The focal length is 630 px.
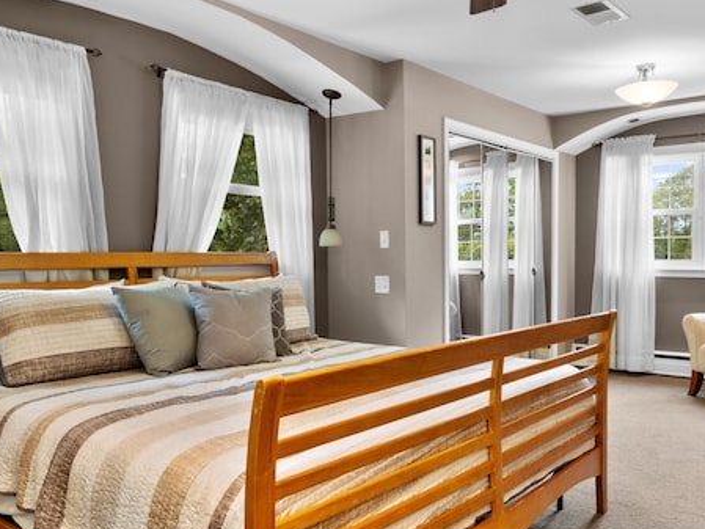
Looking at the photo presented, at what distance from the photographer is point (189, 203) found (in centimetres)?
363

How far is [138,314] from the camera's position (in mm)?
2725

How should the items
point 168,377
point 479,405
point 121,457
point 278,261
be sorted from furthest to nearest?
point 278,261, point 168,377, point 479,405, point 121,457

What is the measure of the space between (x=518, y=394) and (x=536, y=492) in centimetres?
39

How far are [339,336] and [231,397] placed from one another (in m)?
2.29

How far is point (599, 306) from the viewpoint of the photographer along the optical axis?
6.00 metres

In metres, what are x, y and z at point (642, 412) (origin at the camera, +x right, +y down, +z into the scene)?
(2.11, 1.07, 4.49)

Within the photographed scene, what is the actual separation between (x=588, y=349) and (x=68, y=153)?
2545 mm

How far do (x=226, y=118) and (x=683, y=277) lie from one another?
14.4 ft

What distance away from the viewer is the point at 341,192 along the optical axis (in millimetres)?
4401

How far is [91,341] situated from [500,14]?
2.57m

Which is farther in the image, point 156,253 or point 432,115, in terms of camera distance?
point 432,115

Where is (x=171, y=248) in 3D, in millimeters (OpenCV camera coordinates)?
(-988, -87, 3551)

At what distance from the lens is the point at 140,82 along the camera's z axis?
3488mm

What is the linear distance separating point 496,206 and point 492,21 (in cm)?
225

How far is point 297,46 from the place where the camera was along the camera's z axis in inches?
141

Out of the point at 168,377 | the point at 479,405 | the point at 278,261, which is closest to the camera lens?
the point at 479,405

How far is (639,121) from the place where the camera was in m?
5.76

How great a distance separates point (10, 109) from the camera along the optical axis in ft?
9.69

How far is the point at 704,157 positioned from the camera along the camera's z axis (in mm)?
5602

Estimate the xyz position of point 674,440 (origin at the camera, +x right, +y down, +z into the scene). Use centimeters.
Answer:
(200, 109, 383)

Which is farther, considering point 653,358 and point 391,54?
point 653,358
